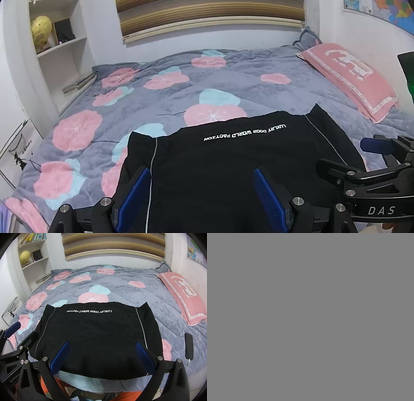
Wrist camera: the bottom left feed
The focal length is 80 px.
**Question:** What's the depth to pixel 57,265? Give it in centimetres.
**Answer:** 86.5 centimetres

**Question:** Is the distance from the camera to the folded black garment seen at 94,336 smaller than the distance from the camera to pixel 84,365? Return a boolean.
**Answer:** false

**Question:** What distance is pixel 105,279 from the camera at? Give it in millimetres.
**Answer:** 674 millimetres

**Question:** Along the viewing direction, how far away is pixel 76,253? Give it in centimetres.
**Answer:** 73.2 centimetres

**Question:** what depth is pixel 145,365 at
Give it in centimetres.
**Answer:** 7.2 centimetres

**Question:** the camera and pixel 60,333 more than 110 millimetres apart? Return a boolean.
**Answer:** true

